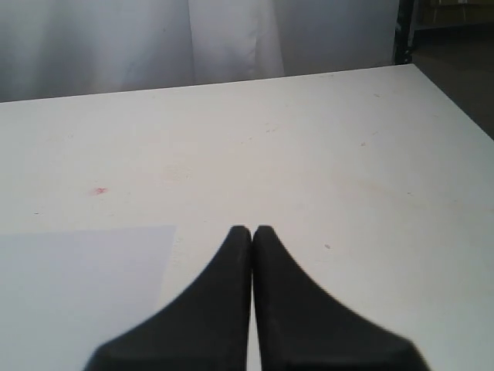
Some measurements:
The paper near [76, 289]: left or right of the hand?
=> I'd say left.
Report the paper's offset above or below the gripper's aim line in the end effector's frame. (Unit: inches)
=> Approximately 5.4 inches down.
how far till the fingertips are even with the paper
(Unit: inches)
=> The paper is 6.8 inches ahead.
